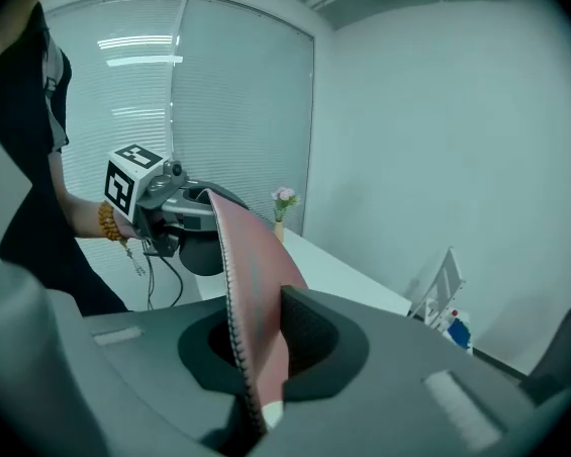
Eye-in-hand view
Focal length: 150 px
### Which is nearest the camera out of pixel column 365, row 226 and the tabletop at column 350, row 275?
The tabletop at column 350, row 275.

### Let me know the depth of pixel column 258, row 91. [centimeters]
Approx. 74.0 centimeters.

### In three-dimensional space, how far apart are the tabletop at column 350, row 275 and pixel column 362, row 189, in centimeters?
Approx. 72.7 centimeters.

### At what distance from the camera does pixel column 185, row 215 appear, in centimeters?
Approx. 16.0 centimeters.

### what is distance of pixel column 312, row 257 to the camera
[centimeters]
Approx. 74.4 centimeters.

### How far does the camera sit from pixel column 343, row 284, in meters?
Approx. 0.587 meters.

